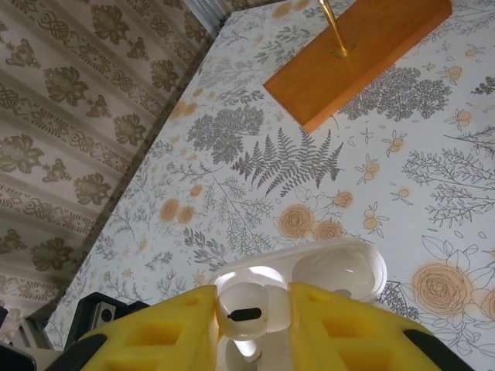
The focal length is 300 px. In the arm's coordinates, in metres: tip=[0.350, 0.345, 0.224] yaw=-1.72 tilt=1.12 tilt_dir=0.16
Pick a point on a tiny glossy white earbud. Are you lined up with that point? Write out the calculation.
Tiny glossy white earbud: at (246, 305)
Spot straight below the gripper: (253, 300)
Offset right in the image ~ 0.001 m
Offset up in the image ~ -0.003 m
Image right, in the arm's axes = (cos(yaw), sin(yaw)) = (cos(-1.72), sin(-1.72)) = (-0.149, -0.989)
Image up, in the arm's axes = (-sin(yaw), cos(yaw)) = (0.989, -0.149)
Move = offset right * image right + offset up * image up = 0.001 * (-0.149, -0.989) + (-0.003) * (0.989, -0.149) = (-0.003, -0.001) m
Goal = tip + move = (0.350, 0.345) + (-0.003, -0.001) = (0.347, 0.344) m
Length of the move = sqrt((-0.003)**2 + (-0.001)**2) = 0.003 m
Lined up (within 0.02 m)? 0.003 < 0.02, so yes
